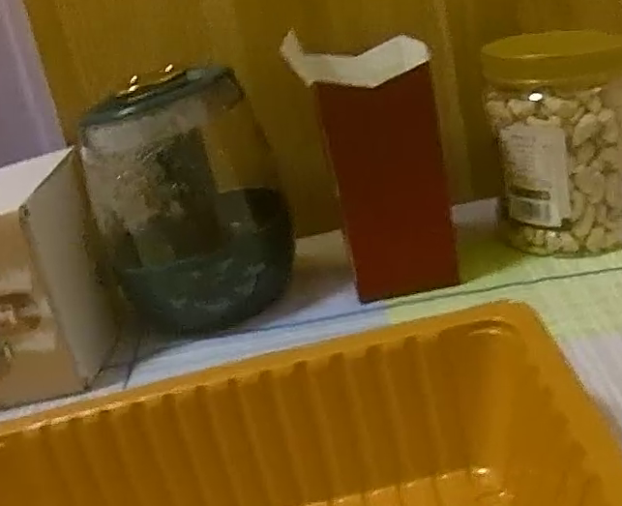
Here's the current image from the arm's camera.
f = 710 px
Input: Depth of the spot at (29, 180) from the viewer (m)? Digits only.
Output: 0.459
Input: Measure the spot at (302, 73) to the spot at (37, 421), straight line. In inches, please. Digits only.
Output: 9.3
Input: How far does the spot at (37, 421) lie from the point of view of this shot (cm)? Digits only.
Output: 30.7
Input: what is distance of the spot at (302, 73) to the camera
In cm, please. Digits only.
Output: 41.2
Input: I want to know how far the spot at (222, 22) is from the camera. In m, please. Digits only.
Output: 0.520
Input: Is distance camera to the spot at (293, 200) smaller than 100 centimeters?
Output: yes
